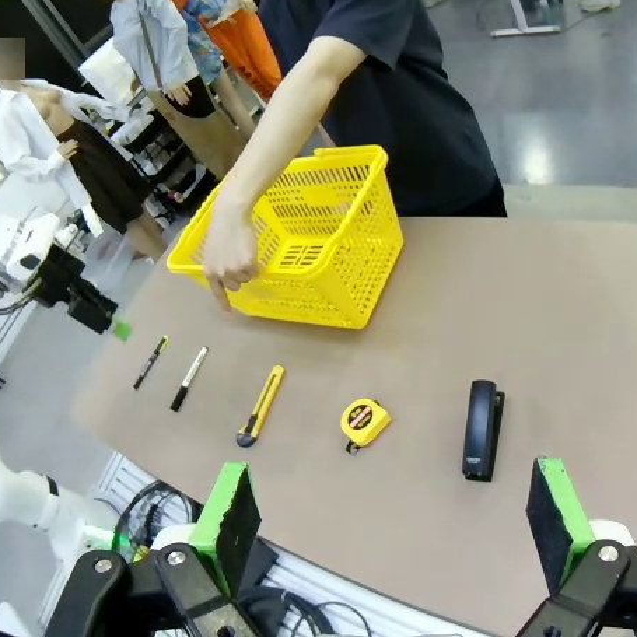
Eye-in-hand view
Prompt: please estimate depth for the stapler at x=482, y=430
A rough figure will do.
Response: 57cm

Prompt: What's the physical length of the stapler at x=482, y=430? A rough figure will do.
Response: 12cm

